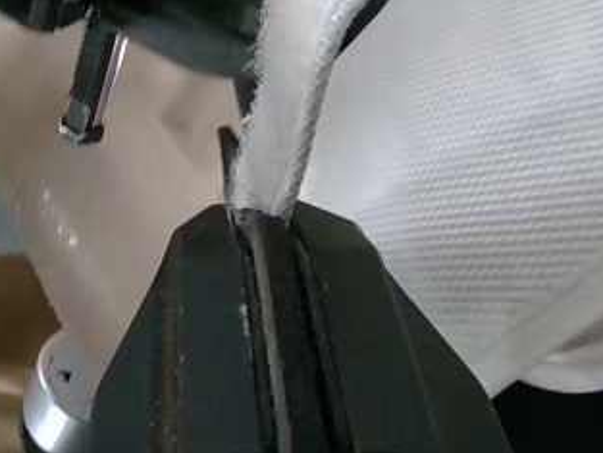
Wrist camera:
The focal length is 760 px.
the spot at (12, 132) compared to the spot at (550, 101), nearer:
The spot at (550, 101)
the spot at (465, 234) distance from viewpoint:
12.6 centimeters
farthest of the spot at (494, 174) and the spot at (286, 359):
The spot at (494, 174)
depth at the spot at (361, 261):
7.6 centimeters
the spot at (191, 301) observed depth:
6.7 centimeters
